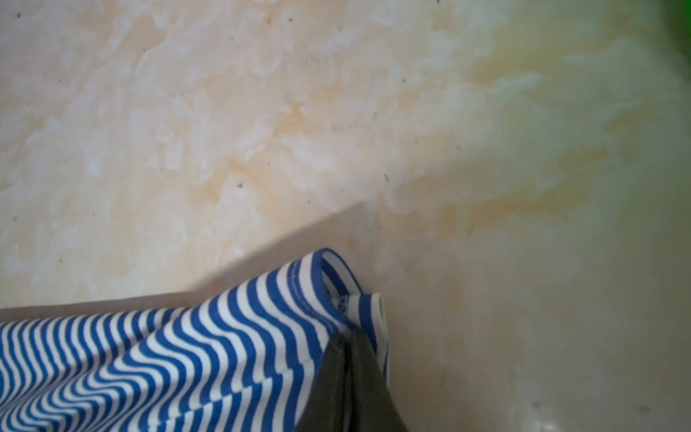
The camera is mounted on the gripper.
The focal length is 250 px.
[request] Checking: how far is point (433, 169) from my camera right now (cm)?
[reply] ~10 cm
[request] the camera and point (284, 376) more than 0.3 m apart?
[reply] nope
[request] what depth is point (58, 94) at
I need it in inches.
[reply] ~7 in
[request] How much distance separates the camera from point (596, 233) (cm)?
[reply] ~8 cm
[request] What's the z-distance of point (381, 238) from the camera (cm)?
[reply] ~10 cm
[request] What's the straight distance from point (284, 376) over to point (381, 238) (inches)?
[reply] ~3 in
